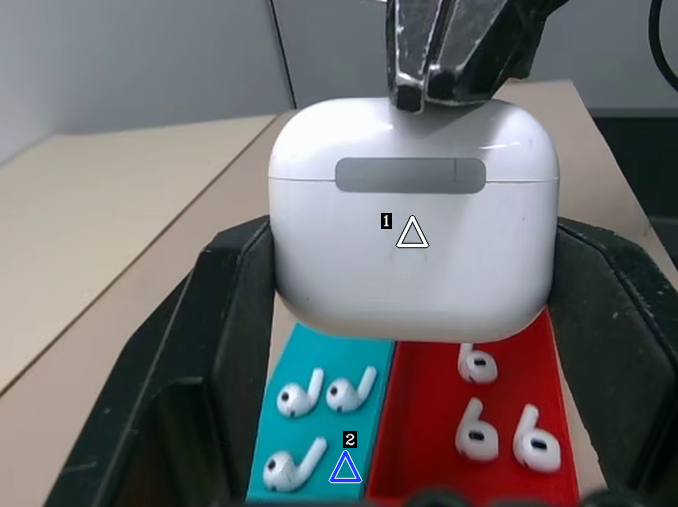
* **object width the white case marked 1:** 5.0cm
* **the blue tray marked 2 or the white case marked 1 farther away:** the blue tray
